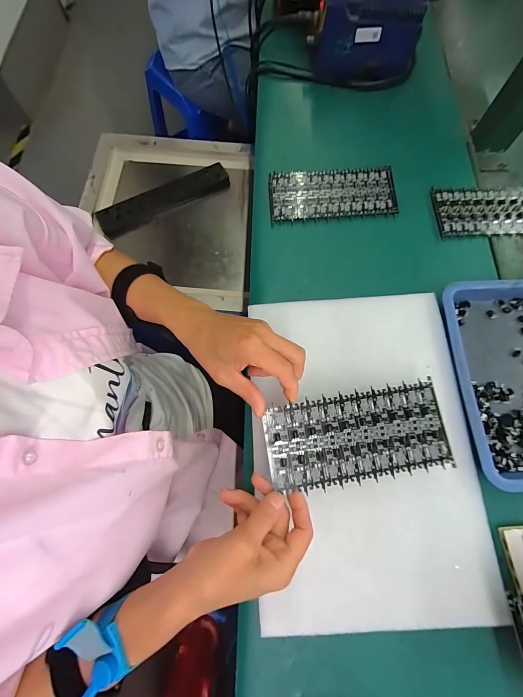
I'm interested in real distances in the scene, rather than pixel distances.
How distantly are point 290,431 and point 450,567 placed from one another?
0.638 feet

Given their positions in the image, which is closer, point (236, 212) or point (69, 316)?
point (69, 316)

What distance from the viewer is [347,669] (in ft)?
0.87

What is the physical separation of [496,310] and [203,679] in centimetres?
103.3

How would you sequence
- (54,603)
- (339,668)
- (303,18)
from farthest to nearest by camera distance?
(303,18) > (339,668) > (54,603)

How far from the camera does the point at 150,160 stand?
70.5cm

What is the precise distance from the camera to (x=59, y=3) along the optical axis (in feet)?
5.43

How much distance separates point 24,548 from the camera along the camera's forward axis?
186 millimetres

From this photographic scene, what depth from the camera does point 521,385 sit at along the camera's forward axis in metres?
0.33

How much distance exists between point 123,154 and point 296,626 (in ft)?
2.95

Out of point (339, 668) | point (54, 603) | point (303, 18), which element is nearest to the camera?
point (54, 603)

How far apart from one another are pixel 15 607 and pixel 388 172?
0.57 meters

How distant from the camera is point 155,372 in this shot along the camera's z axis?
0.43m

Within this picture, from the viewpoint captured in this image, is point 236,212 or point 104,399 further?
point 236,212

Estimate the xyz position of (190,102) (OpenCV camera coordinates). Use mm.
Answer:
(-210, -733, 907)

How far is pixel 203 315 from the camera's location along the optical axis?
28.4 cm

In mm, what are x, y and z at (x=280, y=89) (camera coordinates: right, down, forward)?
(32, -433, 508)

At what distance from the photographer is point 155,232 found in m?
0.65

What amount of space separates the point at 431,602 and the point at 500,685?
0.08 metres

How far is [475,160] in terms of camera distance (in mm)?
440

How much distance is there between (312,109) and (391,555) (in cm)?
63.8

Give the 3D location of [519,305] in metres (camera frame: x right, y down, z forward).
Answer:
(0.304, -0.051, 0.359)
